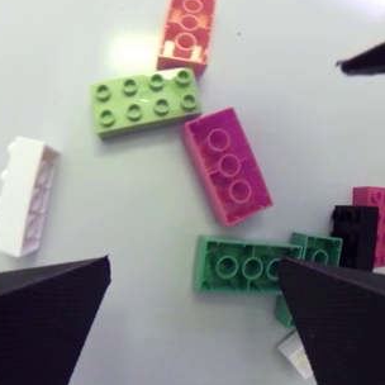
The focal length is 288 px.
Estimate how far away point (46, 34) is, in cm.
16.7
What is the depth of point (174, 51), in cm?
16.5
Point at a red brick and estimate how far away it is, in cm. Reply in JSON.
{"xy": [228, 165], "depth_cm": 16.6}
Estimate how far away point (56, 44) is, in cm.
16.8
